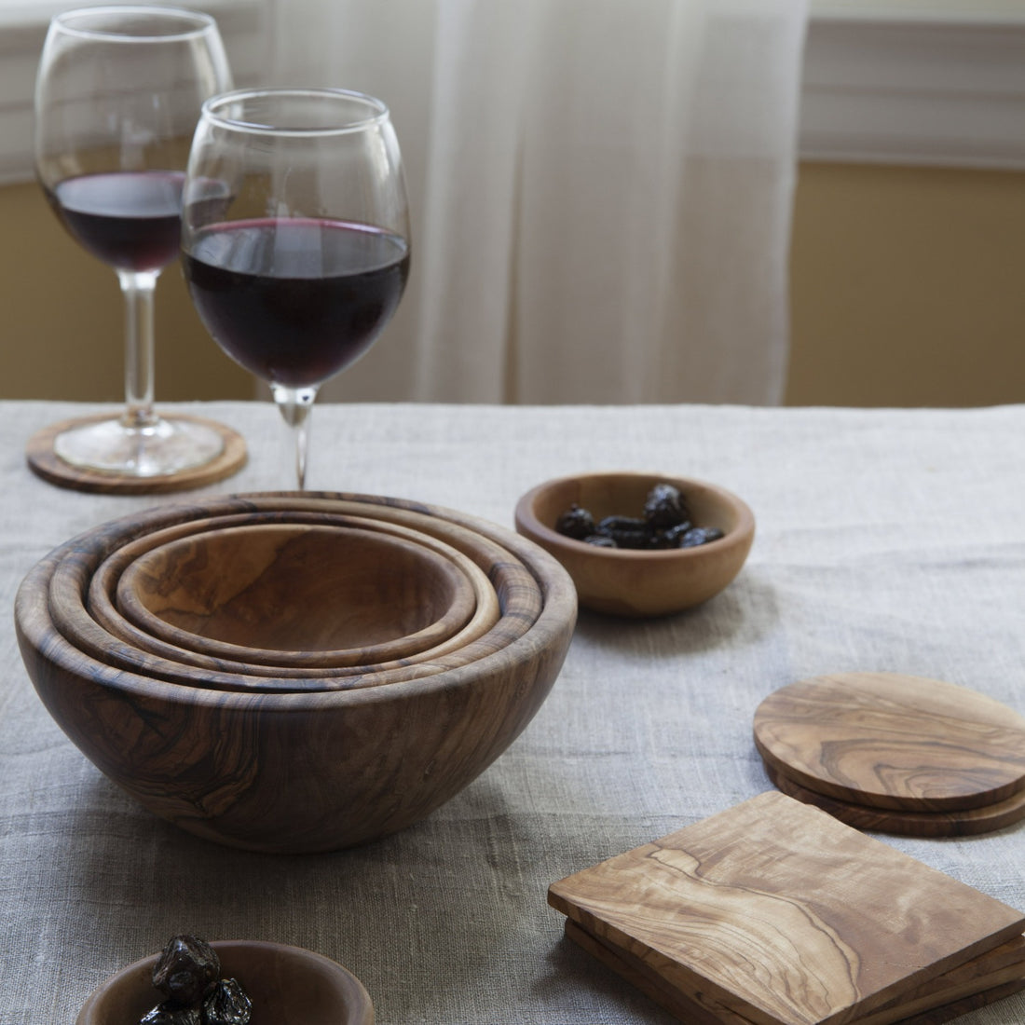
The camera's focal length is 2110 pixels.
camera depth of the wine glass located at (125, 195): 1015 mm
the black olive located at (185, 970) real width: 20 mm
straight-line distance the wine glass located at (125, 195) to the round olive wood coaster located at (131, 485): 140 mm
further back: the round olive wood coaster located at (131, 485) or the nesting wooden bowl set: the round olive wood coaster
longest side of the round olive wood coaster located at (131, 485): 104 mm
